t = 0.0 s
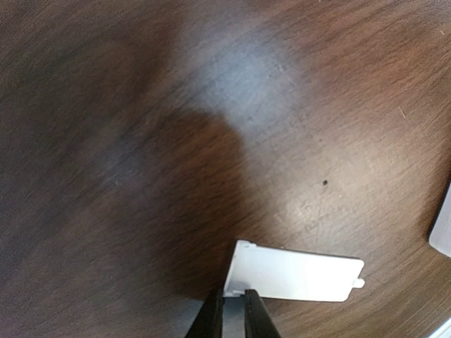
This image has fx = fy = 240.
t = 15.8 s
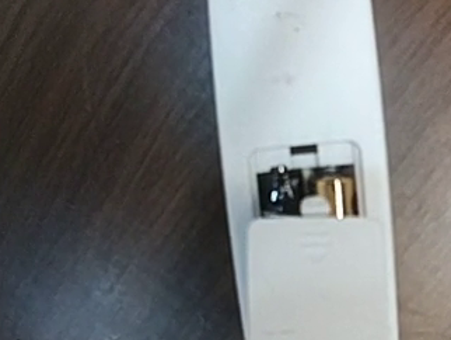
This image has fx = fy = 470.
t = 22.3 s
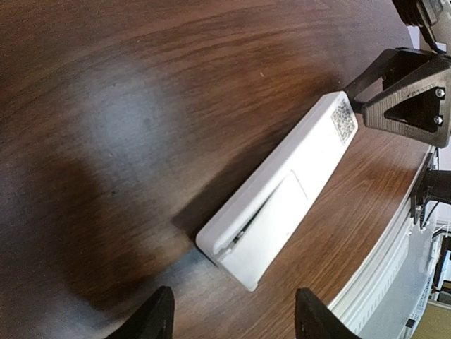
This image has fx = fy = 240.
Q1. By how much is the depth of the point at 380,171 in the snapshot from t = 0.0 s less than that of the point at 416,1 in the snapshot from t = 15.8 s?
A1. 2.6 centimetres.

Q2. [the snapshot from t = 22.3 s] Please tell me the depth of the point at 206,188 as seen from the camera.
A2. 12.2 centimetres.

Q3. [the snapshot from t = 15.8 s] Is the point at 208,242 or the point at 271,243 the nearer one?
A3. The point at 271,243.

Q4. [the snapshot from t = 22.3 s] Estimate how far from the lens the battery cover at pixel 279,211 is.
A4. 12.0 centimetres.

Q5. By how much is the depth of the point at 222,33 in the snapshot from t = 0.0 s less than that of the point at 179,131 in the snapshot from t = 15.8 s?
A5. 4.9 centimetres.

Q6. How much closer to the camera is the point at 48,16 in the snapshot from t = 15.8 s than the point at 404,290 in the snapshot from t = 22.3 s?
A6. 25.5 centimetres.

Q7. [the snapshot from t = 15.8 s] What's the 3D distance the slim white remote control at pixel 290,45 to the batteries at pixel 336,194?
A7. 3.3 centimetres.

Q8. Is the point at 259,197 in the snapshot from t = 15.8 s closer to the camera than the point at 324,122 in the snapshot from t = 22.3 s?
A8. Yes.

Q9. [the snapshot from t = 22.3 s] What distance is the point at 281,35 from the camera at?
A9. 14.6 centimetres.

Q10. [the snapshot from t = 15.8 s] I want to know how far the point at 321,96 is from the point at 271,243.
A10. 3.5 centimetres.

